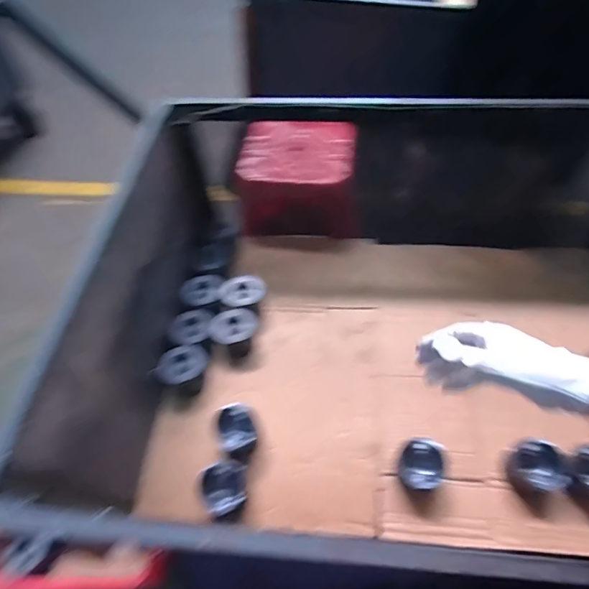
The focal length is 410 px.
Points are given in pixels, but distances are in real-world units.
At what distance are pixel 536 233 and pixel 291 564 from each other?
1150 millimetres

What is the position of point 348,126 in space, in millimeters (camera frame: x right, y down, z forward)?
(140, -433, 1061)

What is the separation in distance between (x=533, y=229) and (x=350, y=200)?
572 millimetres

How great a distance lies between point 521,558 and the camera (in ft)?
1.250

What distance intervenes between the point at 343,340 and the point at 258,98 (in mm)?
561

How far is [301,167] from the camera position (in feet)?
3.715

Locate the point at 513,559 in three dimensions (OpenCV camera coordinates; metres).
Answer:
(0.204, 0.247, 0.382)

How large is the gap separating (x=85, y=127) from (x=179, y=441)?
1.801 metres

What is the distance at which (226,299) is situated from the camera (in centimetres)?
94.2

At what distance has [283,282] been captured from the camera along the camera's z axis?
1.119 m

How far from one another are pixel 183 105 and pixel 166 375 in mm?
550

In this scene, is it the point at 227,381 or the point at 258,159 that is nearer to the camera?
the point at 227,381

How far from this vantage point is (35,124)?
6.317ft

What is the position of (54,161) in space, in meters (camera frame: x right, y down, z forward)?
(-1.200, -0.662, 2.053)

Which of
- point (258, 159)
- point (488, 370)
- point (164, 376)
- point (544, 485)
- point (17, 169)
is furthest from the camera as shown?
point (17, 169)

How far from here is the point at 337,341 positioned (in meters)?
0.964

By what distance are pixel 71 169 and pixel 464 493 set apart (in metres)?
2.229

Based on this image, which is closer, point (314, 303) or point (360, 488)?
point (360, 488)

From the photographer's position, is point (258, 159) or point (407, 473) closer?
point (407, 473)

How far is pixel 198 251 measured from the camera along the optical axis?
1.019 meters

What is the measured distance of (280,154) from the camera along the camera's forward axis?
112.5 centimetres

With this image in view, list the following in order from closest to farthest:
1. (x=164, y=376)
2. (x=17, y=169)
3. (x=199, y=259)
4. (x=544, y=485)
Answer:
(x=544, y=485)
(x=164, y=376)
(x=199, y=259)
(x=17, y=169)

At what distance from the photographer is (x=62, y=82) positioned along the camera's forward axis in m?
1.879
